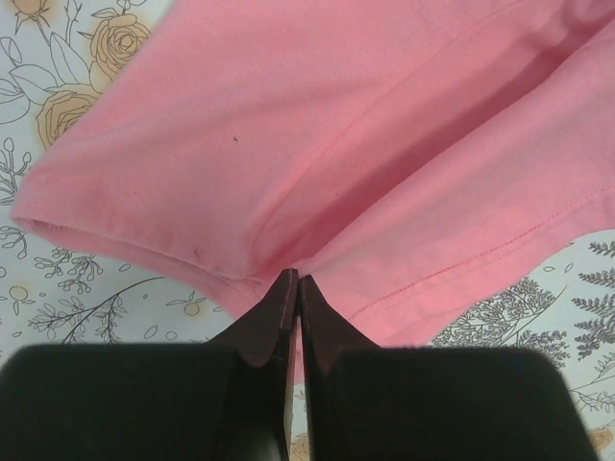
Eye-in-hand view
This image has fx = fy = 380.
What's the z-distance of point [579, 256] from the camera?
21.5 cm
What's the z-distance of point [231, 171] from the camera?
17.3 cm
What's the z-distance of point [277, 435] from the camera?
6.6 cm
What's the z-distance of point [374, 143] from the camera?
17.5 cm
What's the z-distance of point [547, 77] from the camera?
16.6 cm
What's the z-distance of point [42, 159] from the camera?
15.7 cm
